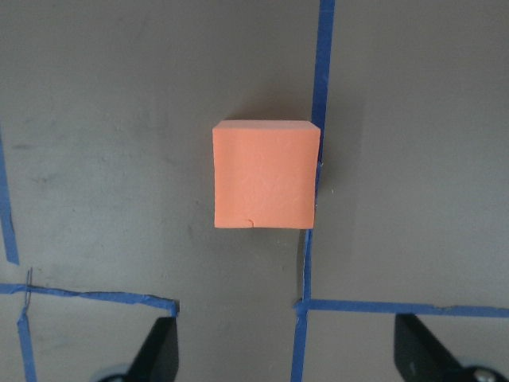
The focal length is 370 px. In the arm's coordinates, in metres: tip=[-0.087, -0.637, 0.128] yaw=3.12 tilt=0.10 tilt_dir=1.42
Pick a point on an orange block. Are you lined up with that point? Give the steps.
Orange block: at (264, 158)
Going straight down, the gripper lands at: (274, 231)
Offset right in the image ~ -0.007 m
Offset up in the image ~ 0.065 m
Image right, in the arm's axes = (cos(yaw), sin(yaw)) = (cos(3.12), sin(3.12)) = (-1.000, 0.022)
Image up, in the arm's axes = (-sin(yaw), cos(yaw)) = (-0.022, -1.000)
Move = offset right * image right + offset up * image up = -0.007 * (-1.000, 0.022) + 0.065 * (-0.022, -1.000) = (0.006, -0.065) m
Goal = tip + move = (-0.087, -0.637) + (0.006, -0.065) = (-0.081, -0.702) m
Distance to move = sqrt(0.006**2 + (-0.065)**2) = 0.065 m
Lined up (within 0.02 m)? 0.065 >= 0.02, so no
